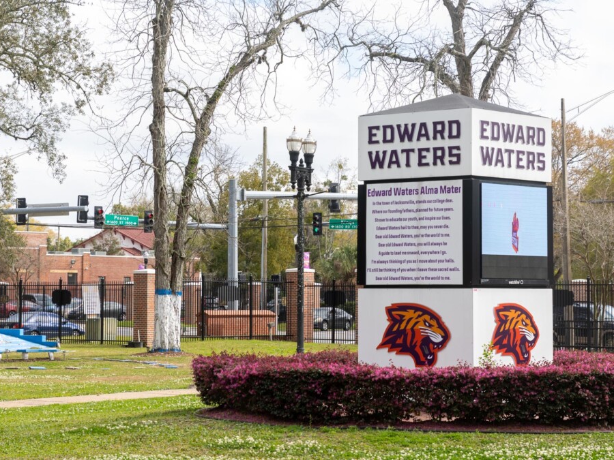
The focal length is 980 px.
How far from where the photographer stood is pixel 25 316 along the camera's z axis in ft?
152

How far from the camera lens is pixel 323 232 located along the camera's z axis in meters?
66.4

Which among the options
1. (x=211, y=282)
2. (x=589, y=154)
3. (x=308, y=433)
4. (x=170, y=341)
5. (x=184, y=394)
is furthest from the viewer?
(x=589, y=154)

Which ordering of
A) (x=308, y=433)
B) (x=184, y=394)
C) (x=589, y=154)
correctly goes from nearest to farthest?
(x=308, y=433), (x=184, y=394), (x=589, y=154)

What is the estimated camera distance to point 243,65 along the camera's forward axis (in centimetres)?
2719

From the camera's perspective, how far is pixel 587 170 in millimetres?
56646

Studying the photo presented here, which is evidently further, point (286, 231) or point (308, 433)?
point (286, 231)

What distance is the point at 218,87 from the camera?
26886mm

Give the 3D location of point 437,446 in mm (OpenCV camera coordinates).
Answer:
(1320, 2192, 9885)

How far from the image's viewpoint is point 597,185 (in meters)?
57.0

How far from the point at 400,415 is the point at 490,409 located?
102 cm

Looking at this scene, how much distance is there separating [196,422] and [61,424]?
1.78 metres

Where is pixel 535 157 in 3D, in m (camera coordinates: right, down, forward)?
(3.09, -0.98, 13.20)

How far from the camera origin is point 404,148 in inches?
511

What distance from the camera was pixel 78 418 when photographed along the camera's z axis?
13.0m

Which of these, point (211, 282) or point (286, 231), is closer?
point (211, 282)

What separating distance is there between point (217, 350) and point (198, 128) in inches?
277

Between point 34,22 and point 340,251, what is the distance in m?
34.5

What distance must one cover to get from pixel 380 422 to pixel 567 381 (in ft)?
7.11

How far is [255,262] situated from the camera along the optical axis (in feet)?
205

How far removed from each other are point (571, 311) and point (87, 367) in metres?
16.4

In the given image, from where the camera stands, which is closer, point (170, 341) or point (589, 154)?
point (170, 341)

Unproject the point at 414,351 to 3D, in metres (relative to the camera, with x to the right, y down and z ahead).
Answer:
(1.38, 1.56, 12.58)
